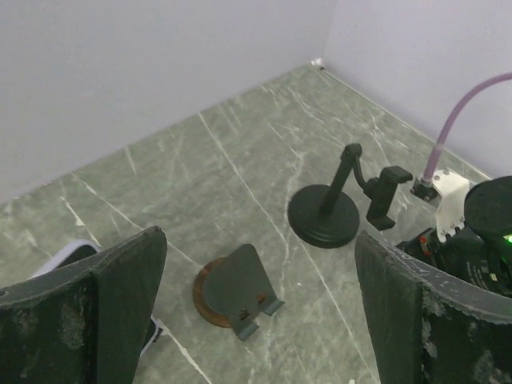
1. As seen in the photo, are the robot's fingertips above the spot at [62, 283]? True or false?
true
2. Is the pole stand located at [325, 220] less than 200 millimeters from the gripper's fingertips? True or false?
false
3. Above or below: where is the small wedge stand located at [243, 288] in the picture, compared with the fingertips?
below
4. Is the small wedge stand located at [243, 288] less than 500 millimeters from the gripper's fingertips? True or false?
true
